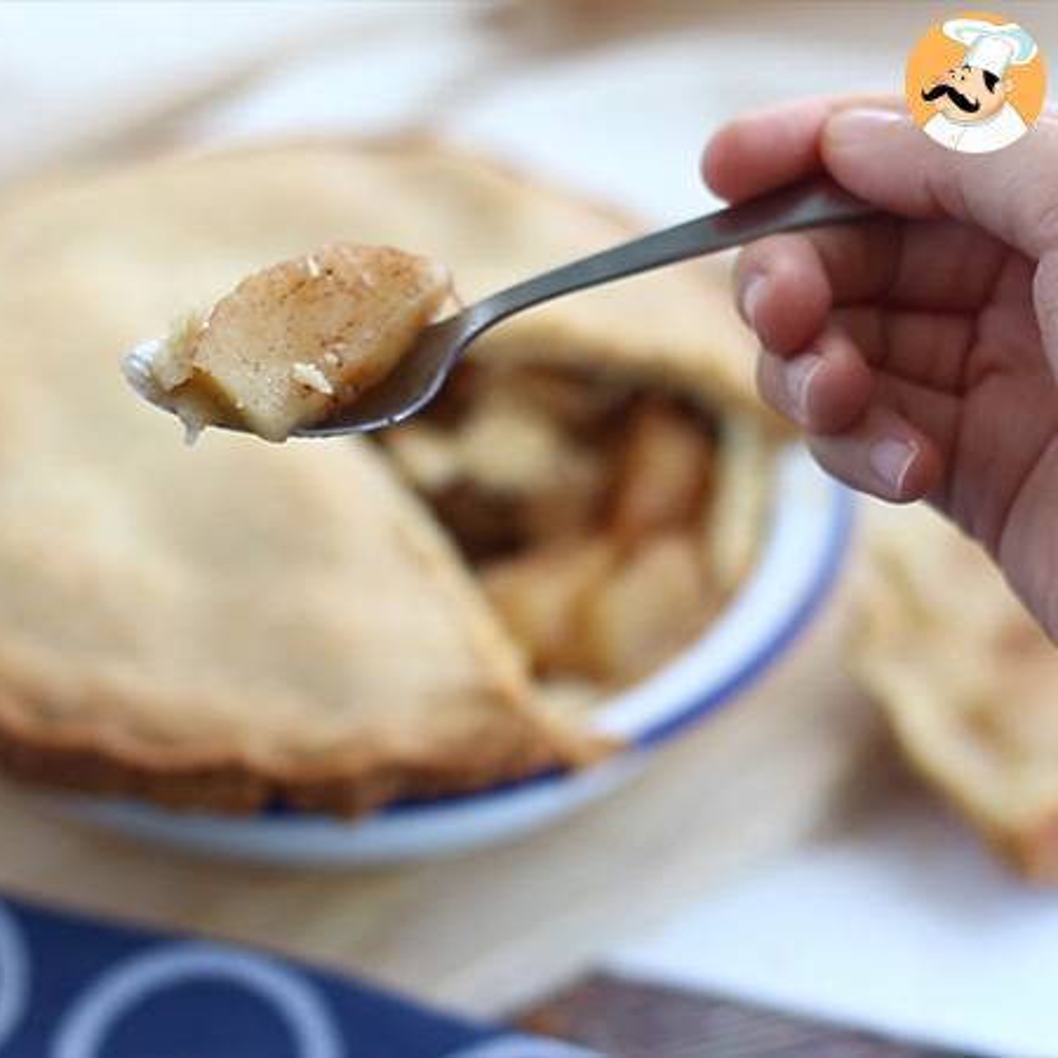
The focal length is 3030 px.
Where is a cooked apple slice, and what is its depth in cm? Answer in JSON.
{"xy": [295, 339], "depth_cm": 46.7}
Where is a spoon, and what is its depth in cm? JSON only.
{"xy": [577, 278], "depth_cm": 47.9}
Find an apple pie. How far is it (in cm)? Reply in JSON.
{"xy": [248, 534], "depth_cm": 66.0}
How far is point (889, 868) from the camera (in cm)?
65.3
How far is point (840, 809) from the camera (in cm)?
67.2
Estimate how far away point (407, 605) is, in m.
0.648
